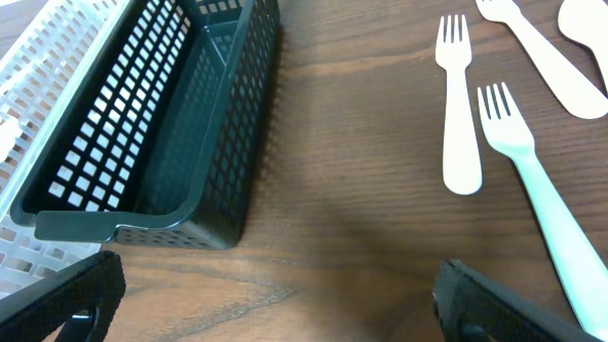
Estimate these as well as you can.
If I rotate the picture 90 degrees clockwise, is the gripper above or below the smooth white handle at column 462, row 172?
Above
Which direction, left or right, would the smooth white handle travel in this view if relocated farther from the gripper on the same side?
Right
